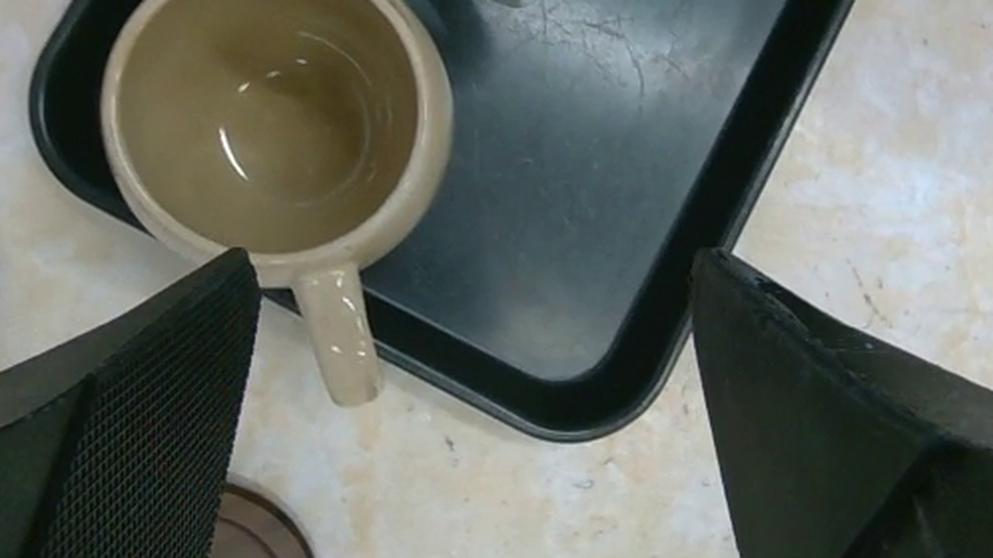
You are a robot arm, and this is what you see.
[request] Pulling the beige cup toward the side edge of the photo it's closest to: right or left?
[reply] Left.
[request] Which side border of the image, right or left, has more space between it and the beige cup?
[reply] Right.
